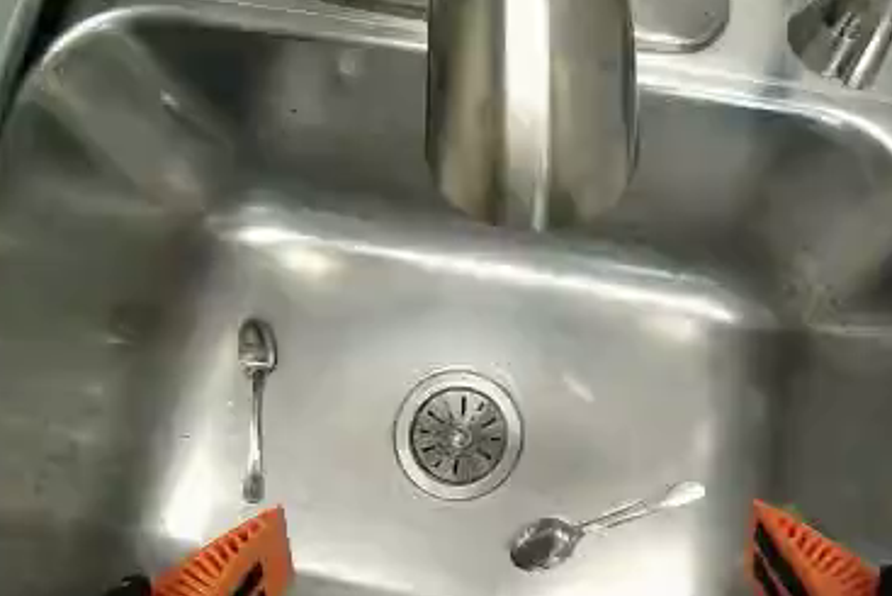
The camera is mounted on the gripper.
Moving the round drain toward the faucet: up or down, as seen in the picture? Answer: Up
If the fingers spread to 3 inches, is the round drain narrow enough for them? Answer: No
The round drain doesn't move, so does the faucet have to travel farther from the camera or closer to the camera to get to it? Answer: Farther
